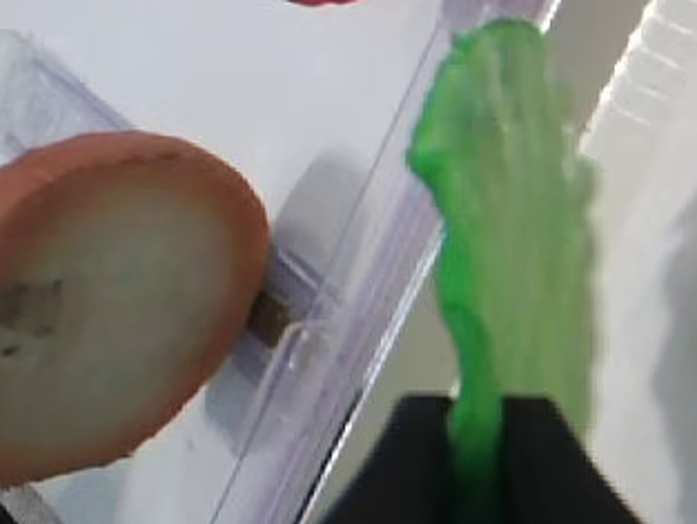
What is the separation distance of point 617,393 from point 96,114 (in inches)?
7.72

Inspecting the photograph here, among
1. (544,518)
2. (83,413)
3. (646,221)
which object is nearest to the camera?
(544,518)

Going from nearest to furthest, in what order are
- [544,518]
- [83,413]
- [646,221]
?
[544,518] → [646,221] → [83,413]

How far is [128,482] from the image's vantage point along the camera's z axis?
35.8 cm

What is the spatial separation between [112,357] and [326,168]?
73 mm

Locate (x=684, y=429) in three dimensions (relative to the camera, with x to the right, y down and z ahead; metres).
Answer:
(0.074, 0.037, 0.233)

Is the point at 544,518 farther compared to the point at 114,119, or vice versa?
the point at 114,119

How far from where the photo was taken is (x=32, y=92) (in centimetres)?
37.8

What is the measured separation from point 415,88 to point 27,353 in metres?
0.111

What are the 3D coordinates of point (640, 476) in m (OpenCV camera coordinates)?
(0.066, 0.048, 0.240)

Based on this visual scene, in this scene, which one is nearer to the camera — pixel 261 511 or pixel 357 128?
pixel 357 128

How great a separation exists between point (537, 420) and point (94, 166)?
15.8 cm

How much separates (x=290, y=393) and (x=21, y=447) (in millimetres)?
69

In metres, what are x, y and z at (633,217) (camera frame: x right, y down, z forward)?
(0.064, -0.010, 0.239)

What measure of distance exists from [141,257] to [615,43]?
0.121 meters

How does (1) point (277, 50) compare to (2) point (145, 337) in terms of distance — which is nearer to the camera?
(2) point (145, 337)

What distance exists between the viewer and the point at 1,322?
247 mm

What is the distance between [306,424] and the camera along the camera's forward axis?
0.296m

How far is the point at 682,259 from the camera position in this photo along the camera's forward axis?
232 mm

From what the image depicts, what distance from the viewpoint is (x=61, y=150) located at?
249 millimetres

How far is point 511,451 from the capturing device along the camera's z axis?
0.336 ft

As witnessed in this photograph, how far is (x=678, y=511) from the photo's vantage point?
0.771 ft

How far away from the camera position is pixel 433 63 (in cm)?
26.9
